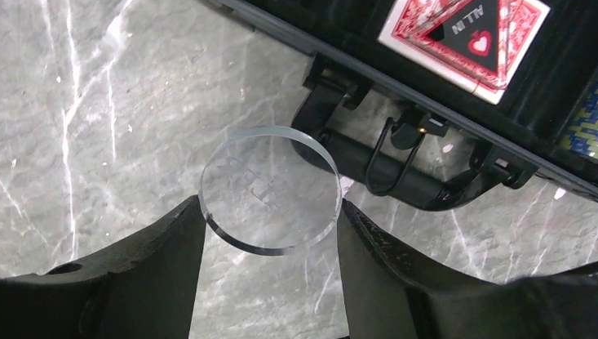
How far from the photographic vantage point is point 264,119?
0.235 m

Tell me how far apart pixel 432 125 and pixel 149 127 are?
0.175m

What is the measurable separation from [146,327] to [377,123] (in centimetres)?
20.1

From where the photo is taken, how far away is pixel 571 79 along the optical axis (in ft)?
0.784

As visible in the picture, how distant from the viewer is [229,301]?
0.872 ft

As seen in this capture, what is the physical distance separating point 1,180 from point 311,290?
0.226 metres

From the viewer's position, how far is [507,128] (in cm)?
21.7

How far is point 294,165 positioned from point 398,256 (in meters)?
0.054

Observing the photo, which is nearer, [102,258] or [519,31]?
[102,258]

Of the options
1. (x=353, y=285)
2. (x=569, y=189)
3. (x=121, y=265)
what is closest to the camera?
(x=121, y=265)

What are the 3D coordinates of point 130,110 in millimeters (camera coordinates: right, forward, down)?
(-108, 221, -38)

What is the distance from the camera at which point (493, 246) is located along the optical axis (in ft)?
0.943

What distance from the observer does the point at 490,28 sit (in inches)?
8.17

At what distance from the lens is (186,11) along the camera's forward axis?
211 millimetres

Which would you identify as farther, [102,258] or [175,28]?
[175,28]

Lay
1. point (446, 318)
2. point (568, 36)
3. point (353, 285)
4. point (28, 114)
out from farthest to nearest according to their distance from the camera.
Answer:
1. point (568, 36)
2. point (28, 114)
3. point (353, 285)
4. point (446, 318)

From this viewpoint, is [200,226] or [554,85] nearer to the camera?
[200,226]

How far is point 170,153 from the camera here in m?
0.231

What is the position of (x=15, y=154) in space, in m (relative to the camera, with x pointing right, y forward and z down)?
(-0.182, 0.217, -0.009)

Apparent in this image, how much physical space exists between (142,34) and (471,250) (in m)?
0.286

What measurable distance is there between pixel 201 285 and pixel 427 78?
210 mm

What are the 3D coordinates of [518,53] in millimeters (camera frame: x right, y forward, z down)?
(137, 221, -72)

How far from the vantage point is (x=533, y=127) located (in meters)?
0.242
